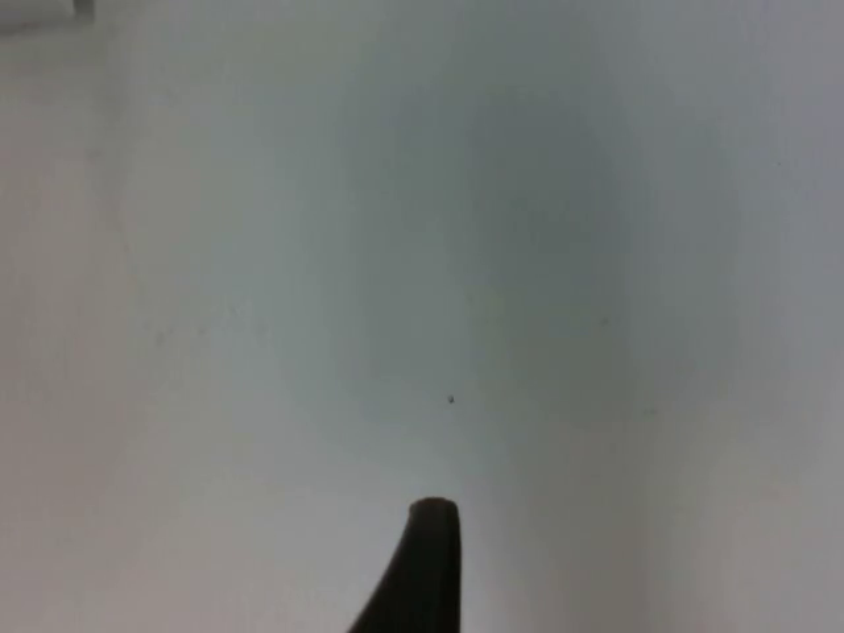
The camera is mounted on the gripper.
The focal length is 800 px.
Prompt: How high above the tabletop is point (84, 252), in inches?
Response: 0.0 inches

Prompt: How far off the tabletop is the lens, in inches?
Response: 12.0 inches

